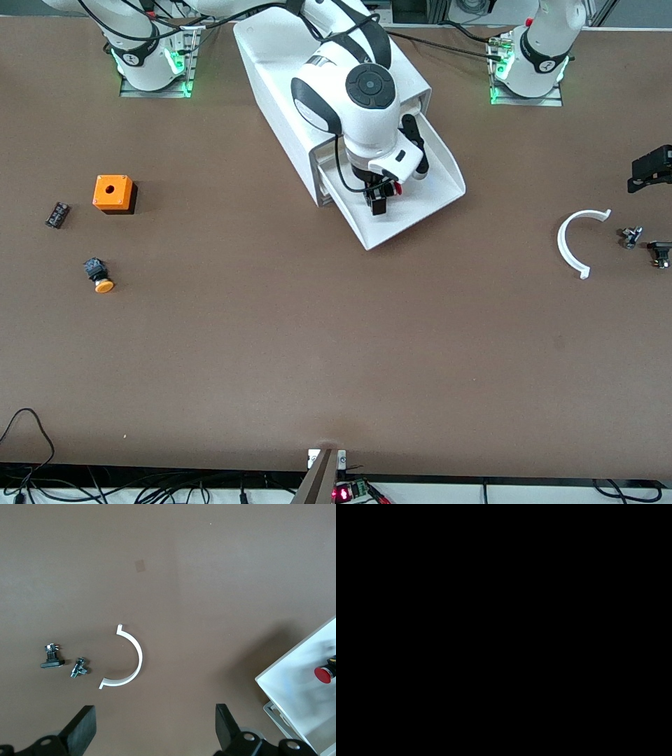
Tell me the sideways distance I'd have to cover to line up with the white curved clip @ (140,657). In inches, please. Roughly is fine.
3 inches to the left.
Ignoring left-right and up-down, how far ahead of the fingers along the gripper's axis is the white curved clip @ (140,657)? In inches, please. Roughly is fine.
16 inches.
